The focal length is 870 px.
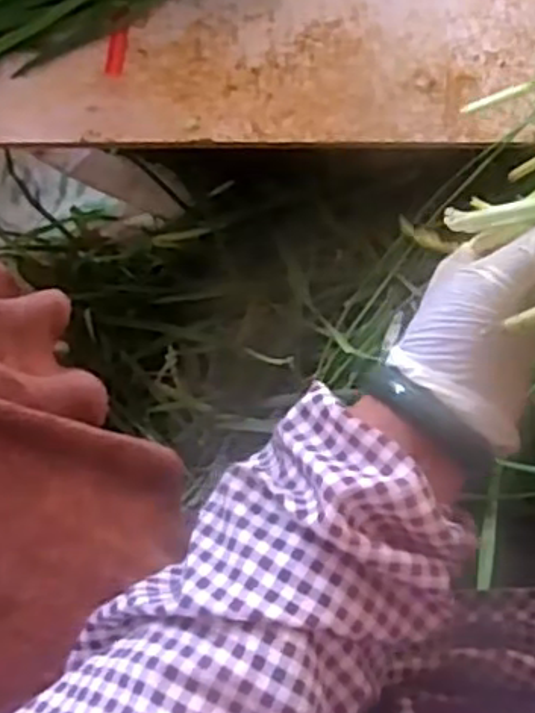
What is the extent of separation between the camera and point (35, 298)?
508 millimetres

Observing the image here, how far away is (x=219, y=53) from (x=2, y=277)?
22.1 cm

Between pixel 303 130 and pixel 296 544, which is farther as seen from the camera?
pixel 303 130

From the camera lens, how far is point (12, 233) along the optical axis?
2.777ft

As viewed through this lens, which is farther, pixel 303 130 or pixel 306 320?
pixel 306 320

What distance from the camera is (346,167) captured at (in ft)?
2.531

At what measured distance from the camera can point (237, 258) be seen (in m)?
0.773

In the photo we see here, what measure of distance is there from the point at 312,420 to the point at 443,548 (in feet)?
0.249

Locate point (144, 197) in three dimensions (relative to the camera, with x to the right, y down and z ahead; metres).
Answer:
(-0.106, -0.142, 0.776)

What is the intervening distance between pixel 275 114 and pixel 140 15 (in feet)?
0.402

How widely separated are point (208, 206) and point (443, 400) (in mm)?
469

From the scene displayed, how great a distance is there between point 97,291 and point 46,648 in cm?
48.3

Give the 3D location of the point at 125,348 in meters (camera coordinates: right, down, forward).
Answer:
(-0.125, -0.009, 0.808)

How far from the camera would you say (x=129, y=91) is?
623 mm

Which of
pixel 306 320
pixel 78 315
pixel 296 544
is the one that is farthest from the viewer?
pixel 78 315

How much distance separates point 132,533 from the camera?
0.487 meters

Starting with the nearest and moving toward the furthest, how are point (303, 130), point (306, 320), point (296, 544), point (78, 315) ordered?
1. point (296, 544)
2. point (303, 130)
3. point (306, 320)
4. point (78, 315)

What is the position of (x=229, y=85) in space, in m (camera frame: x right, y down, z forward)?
(-0.027, -0.199, 0.627)

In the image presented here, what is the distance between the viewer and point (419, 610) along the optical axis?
0.373 meters

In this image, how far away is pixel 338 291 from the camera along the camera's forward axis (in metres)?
0.695

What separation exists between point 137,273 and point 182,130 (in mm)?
259

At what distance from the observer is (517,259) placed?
0.366 meters
